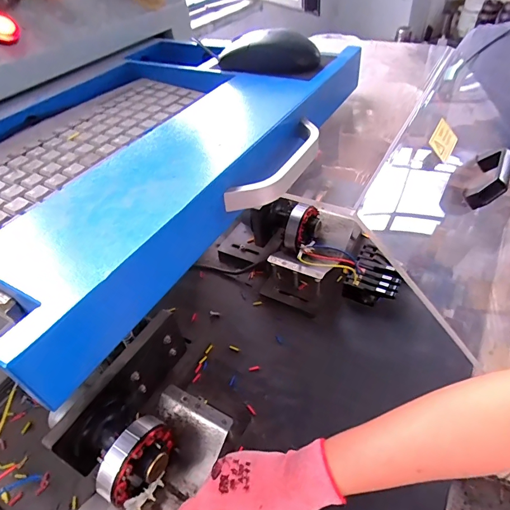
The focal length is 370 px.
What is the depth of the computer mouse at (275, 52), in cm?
42.2
